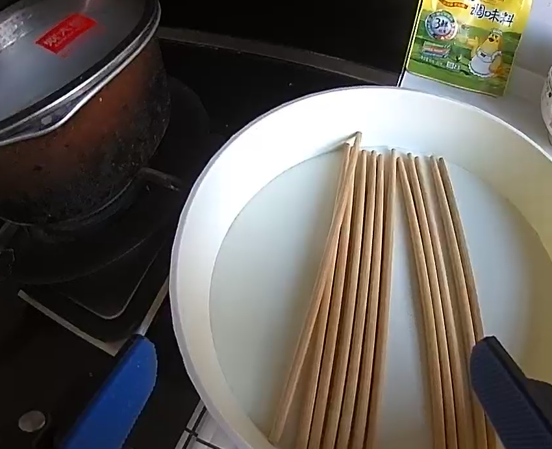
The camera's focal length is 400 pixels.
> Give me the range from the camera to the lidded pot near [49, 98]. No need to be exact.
17 cm
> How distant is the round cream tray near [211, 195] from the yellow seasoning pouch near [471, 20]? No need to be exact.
35 cm
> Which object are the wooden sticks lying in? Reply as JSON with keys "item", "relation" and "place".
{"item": "wooden sticks", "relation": "in", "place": "round white pan"}
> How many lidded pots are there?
There is one lidded pot.
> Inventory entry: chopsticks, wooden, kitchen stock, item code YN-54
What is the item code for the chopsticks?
The item code for the chopsticks is YN-54.
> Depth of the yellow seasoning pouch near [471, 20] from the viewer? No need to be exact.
36 cm
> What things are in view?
In view are a dark lidded pot on a stove, a round white pan, wooden chopsticks, a yellow and green packet, and two blue gripper fingers.
